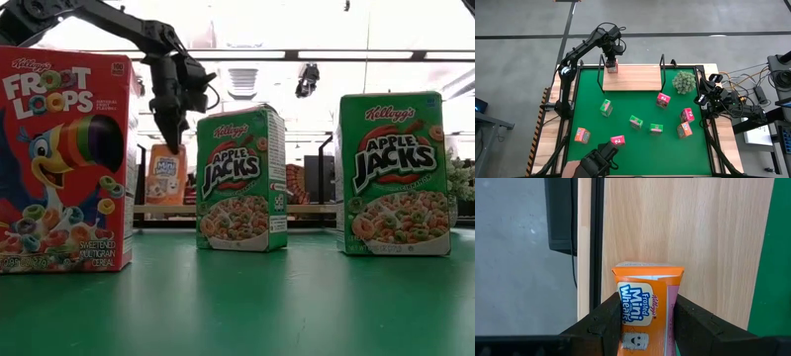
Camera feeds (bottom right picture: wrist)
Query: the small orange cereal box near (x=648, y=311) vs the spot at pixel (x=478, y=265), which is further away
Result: the spot at pixel (x=478, y=265)
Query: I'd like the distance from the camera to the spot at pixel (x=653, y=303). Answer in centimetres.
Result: approx. 9.0 centimetres
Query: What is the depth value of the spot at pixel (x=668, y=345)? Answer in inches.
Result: approx. 3.7 inches
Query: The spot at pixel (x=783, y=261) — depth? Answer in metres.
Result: approx. 0.258 metres
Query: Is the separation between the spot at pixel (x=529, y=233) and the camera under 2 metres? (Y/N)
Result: Y
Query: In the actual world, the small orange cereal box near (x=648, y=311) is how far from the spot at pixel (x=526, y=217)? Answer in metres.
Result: approx. 1.195 metres
